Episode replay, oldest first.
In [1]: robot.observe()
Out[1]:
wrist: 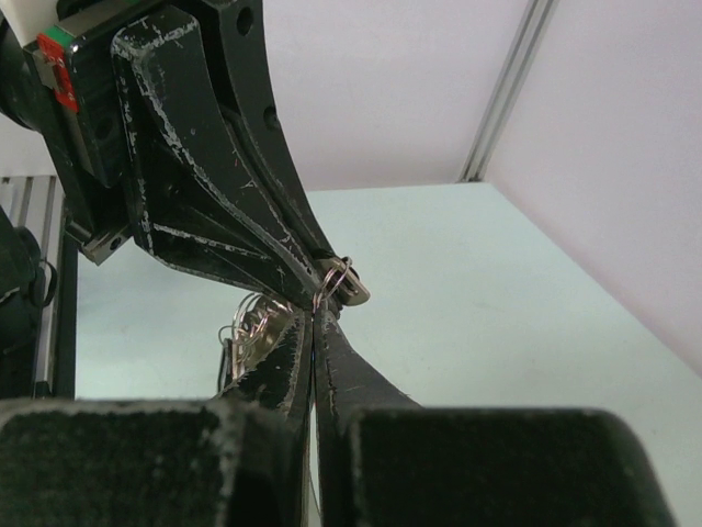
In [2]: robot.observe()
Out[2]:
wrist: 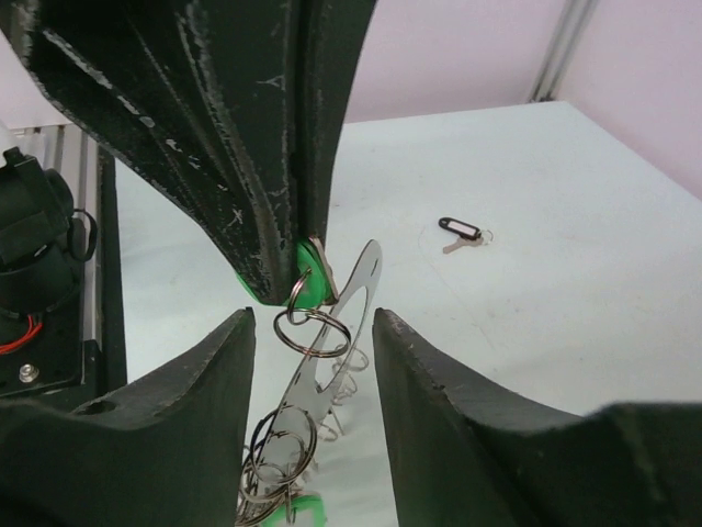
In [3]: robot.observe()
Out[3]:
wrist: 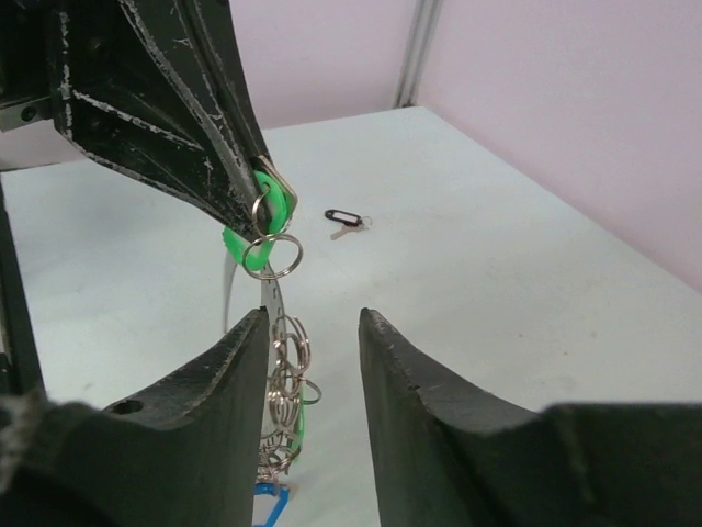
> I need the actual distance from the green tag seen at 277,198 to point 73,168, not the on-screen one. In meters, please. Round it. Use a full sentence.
The straight-line distance between the green tag seen at 277,198 and point 73,168 is 0.56 m.
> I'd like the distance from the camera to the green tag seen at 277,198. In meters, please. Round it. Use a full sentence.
The estimated depth of the green tag seen at 277,198 from the camera is 0.16 m.
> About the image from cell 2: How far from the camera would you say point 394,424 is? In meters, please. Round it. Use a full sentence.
The depth of point 394,424 is 0.12 m.
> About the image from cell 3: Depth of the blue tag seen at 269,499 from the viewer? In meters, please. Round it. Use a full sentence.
The blue tag seen at 269,499 appears at a camera distance of 0.34 m.
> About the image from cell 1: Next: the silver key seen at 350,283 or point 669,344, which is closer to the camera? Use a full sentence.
From the camera's viewpoint, the closer of the silver key seen at 350,283 and point 669,344 is the silver key seen at 350,283.
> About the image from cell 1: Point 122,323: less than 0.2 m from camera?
No
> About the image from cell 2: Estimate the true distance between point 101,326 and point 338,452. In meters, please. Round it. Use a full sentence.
distance from point 101,326 to point 338,452 is roughly 0.23 m
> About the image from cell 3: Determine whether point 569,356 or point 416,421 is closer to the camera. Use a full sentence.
Of point 569,356 and point 416,421, nearest the camera position is point 416,421.
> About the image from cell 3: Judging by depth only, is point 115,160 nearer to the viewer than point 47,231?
Yes
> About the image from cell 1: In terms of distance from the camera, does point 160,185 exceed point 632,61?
No
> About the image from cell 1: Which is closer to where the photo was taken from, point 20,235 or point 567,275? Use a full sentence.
Between point 20,235 and point 567,275, the one more in the foreground is point 20,235.
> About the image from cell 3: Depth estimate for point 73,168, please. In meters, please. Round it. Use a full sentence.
The z-distance from the camera to point 73,168 is 0.59 m.
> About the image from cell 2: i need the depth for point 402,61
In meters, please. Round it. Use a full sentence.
The z-distance from the camera to point 402,61 is 0.72 m.
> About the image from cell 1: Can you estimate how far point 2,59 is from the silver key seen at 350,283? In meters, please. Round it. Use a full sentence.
The silver key seen at 350,283 and point 2,59 are 0.14 m apart.
